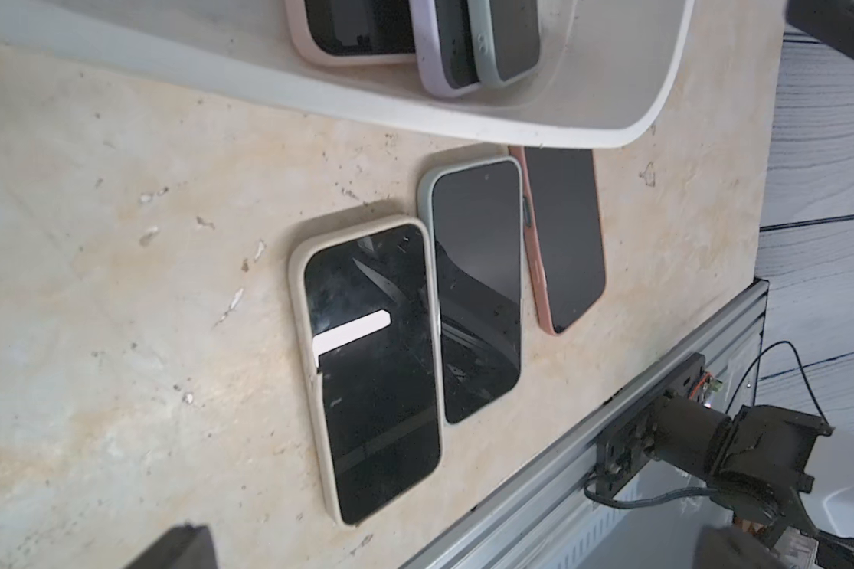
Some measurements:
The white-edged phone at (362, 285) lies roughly 6 inches from the fingertips.
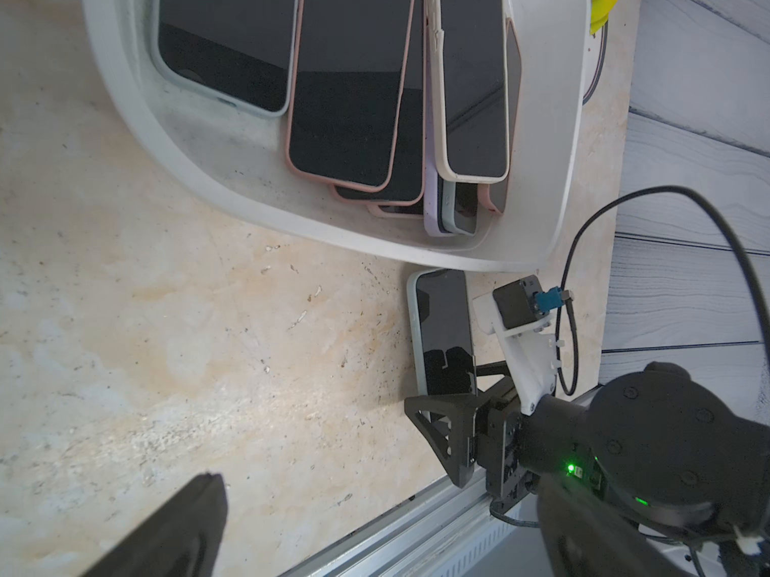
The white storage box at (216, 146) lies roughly 8 inches from the fingertips.
